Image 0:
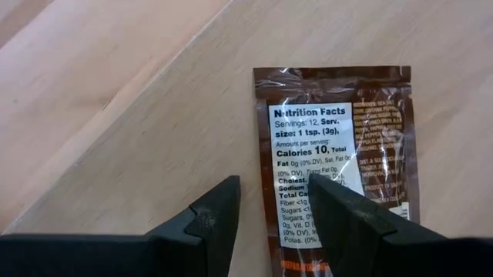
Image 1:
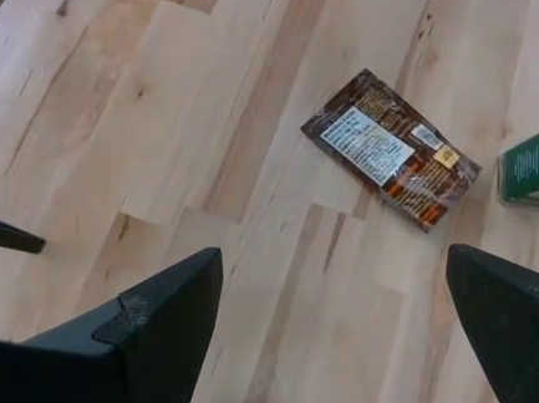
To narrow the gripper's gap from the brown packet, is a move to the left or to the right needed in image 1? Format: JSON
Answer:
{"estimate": "right"}
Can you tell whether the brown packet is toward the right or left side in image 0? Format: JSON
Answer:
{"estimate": "right"}
